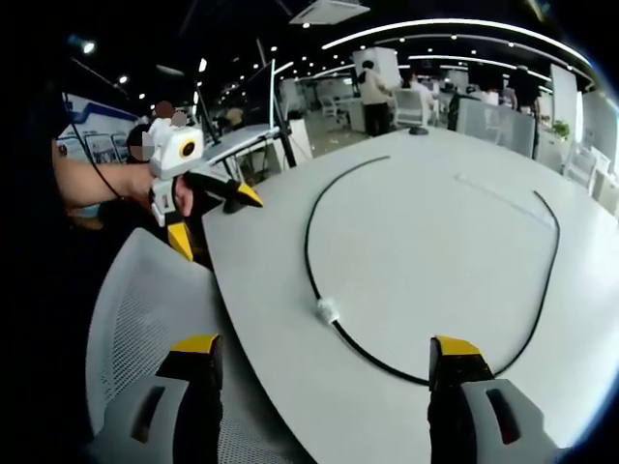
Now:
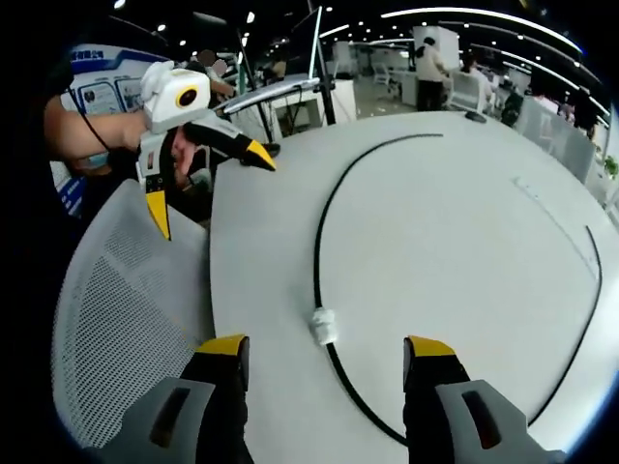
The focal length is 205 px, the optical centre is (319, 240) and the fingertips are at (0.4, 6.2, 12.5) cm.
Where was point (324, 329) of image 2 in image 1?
[327, 311]
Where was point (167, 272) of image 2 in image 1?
[183, 313]
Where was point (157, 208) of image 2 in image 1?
[180, 236]
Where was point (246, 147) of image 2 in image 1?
[236, 189]
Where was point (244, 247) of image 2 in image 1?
[248, 275]
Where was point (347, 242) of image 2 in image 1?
[329, 252]
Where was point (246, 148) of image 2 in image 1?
[236, 190]
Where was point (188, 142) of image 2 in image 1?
[187, 189]
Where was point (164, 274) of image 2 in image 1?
[180, 316]
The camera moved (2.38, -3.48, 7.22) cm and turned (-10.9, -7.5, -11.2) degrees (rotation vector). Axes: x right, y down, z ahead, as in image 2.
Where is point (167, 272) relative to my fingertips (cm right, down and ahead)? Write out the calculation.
Match in image 1: (183, 313)
Lens distortion: too large to triangulate
Estimated depth ≈ 21.5 cm
Right of the camera ≈ -20.0 cm
Down from the camera ≈ 4.2 cm
Offset = (right, down, depth) − fingertips = (-20.0, 4.2, 21.5) − (0.4, 6.2, 12.5) = (-20.4, -2.0, 9.0) cm
Between the fingers? no
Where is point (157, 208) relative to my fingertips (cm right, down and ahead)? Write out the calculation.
Match in image 1: (180, 236)
Lens distortion: too large to triangulate
Estimated depth ≈ 15.8 cm
Right of the camera ≈ -16.4 cm
Down from the camera ≈ -3.2 cm
Offset = (right, down, depth) − fingertips = (-16.4, -3.2, 15.8) − (0.4, 6.2, 12.5) = (-16.8, -9.4, 3.3) cm
Between the fingers? no
